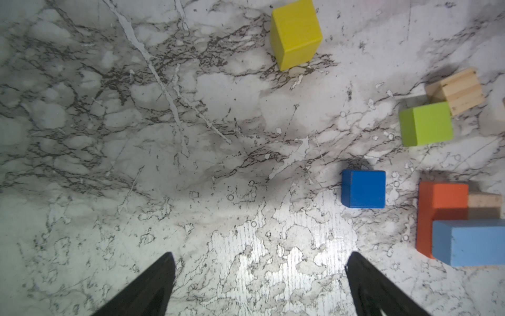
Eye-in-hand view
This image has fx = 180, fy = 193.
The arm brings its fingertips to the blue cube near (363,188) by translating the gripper 9 cm right, 0 cm up and 6 cm forward.
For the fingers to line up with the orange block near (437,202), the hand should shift 15 cm right.
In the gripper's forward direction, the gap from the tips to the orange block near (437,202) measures 6 cm.
